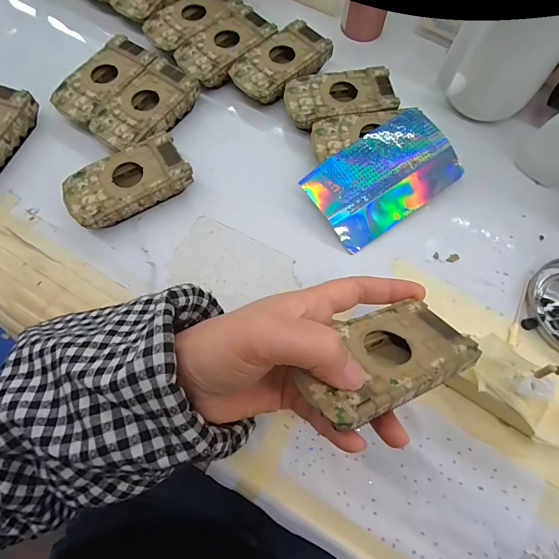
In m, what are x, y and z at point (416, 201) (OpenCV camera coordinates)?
(0.114, -0.065, 0.282)

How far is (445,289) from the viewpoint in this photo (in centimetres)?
27.0

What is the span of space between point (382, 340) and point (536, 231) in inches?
7.71

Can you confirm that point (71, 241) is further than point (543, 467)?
Yes

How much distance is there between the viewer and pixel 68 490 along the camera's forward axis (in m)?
0.183

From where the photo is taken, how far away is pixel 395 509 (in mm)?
216

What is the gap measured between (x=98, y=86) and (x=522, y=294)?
40.0 centimetres

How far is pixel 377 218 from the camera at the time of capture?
0.275 m

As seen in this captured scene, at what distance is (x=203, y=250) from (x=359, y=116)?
0.177m

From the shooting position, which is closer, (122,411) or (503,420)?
(122,411)

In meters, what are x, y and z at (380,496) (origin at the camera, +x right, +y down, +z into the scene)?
(0.065, 0.139, 0.219)

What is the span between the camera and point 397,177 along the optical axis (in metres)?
0.279

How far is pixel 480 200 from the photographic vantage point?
29.8cm

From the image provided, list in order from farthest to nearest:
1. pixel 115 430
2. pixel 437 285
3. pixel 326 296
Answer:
1. pixel 437 285
2. pixel 326 296
3. pixel 115 430

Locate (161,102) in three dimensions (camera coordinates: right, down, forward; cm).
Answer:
(-10.4, -15.5, 29.8)

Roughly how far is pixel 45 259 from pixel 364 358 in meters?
0.255

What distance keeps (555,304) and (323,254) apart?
0.595 feet

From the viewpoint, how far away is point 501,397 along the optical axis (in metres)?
0.210

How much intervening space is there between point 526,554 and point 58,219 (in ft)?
1.345

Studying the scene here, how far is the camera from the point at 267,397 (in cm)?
19.2

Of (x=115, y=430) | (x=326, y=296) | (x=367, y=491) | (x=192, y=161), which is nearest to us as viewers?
(x=115, y=430)

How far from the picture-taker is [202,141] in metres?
0.316

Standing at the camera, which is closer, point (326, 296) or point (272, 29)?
point (326, 296)
